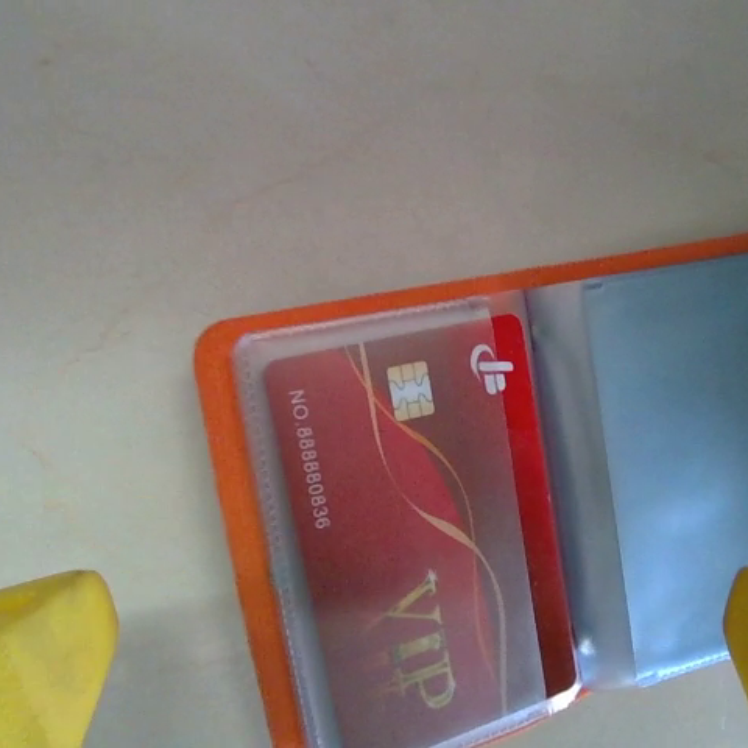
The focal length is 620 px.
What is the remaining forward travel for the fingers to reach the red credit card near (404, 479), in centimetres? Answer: 3.3 centimetres
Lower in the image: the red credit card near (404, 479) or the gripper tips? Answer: the gripper tips
